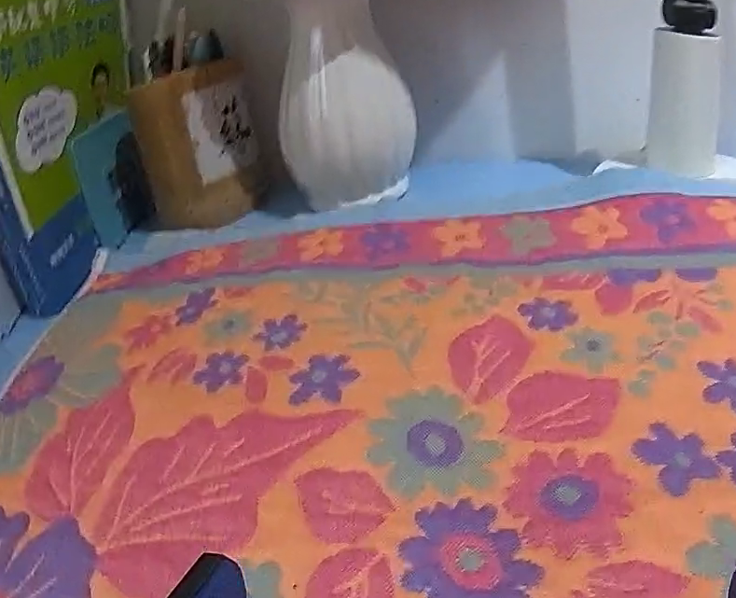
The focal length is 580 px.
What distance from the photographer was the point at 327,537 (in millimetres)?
164

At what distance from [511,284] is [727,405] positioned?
0.391ft

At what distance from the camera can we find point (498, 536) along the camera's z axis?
0.152 meters

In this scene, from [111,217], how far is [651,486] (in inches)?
17.28

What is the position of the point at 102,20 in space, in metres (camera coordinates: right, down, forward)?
(-0.224, -0.232, 0.395)

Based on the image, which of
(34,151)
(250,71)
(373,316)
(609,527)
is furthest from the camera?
(250,71)

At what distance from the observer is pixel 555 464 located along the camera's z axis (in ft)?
0.561

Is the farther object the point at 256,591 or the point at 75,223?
the point at 75,223

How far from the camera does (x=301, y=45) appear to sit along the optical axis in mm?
351

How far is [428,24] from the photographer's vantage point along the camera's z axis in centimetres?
40.3

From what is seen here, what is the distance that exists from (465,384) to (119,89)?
0.407 meters

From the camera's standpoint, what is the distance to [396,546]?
0.157 meters

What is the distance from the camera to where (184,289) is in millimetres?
319

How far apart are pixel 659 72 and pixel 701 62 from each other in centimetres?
2.9

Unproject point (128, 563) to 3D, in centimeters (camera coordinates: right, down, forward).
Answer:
(-8.4, 8.3, 16.6)

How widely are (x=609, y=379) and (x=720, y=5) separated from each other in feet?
1.107

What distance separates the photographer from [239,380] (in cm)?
24.0

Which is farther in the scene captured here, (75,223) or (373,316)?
(75,223)

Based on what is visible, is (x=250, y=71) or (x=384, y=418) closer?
(x=384, y=418)

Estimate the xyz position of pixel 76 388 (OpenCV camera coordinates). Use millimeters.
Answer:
(-149, 38, 262)

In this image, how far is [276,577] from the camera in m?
0.154

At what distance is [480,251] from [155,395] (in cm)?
17.4

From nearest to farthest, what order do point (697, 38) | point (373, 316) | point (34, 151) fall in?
1. point (373, 316)
2. point (697, 38)
3. point (34, 151)
